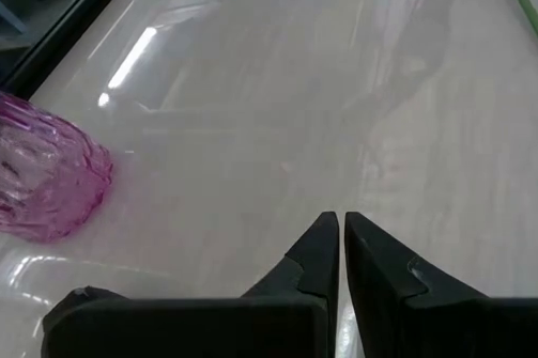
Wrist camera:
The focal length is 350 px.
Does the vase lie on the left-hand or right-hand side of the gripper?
Left

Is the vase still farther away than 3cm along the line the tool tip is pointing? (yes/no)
Yes

